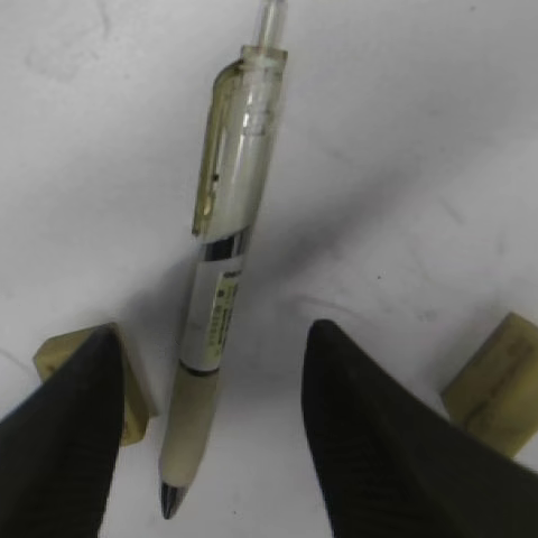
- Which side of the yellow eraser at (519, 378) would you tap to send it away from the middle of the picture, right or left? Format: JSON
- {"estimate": "left"}
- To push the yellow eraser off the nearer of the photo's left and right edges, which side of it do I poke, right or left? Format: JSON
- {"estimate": "left"}
